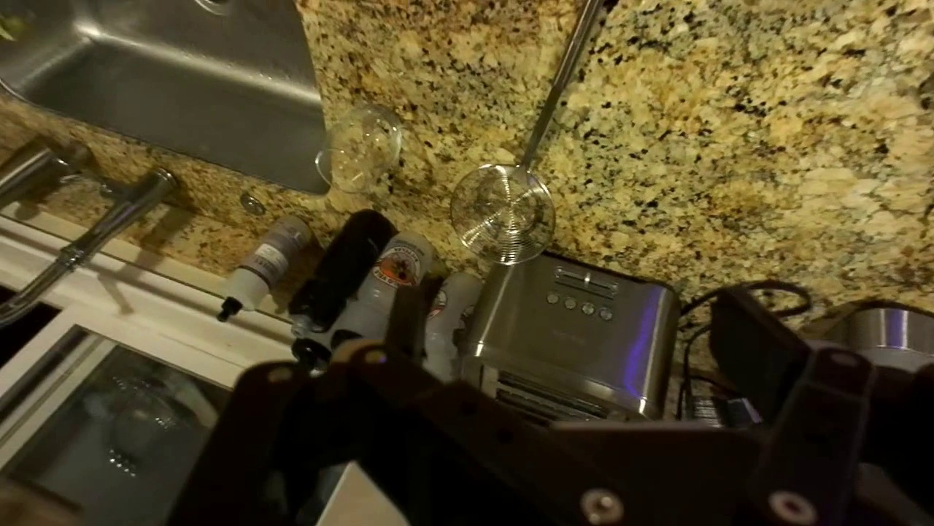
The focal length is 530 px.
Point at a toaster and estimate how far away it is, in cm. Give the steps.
Position in the image: (565, 345)
Endpoints: (471, 317), (669, 371)
Span in the image = sqrt((669 - 471)^2 + (371 - 317)^2) = 205 px
Real span ≈ 25.7 cm
Depth = focal length * real span / span in the image = 530 * 25.7 / 205 = 66.4 cm
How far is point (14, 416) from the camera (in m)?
0.89
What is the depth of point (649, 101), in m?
0.56
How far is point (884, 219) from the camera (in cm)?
55.7
